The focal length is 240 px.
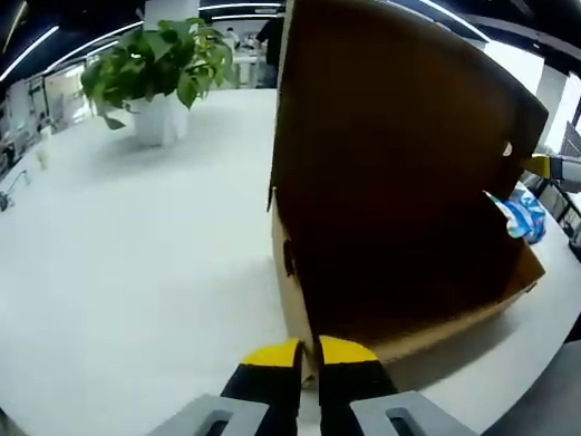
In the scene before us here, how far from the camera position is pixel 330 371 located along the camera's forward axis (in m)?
0.07

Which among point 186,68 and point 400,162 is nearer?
point 400,162

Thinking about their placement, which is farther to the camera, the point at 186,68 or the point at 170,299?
the point at 186,68

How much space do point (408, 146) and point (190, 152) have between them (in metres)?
0.41

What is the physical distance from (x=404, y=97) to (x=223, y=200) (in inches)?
10.50

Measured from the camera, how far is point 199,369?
0.531ft

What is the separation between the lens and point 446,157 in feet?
0.67

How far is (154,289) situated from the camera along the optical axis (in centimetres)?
21.7

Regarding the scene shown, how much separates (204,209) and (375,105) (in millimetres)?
252

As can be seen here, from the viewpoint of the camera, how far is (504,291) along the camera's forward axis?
0.662 ft

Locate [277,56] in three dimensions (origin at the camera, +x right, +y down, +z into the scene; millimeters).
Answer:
(-191, -1848, 2231)

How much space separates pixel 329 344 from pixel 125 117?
3.263 feet

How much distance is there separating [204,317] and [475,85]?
35.6 centimetres

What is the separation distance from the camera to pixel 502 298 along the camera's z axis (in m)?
0.20

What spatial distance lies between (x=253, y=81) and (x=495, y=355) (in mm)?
3384

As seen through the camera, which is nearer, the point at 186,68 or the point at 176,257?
the point at 176,257

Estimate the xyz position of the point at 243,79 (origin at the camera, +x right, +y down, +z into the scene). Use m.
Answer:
(-0.718, -2.029, 2.988)

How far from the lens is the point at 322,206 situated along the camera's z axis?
221mm

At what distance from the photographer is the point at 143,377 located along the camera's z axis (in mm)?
145

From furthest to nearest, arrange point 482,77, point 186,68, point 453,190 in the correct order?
point 186,68, point 453,190, point 482,77

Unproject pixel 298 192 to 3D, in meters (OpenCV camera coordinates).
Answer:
(0.007, -0.023, 0.207)

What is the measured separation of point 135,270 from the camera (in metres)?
0.23

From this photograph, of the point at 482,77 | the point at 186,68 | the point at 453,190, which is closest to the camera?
the point at 482,77
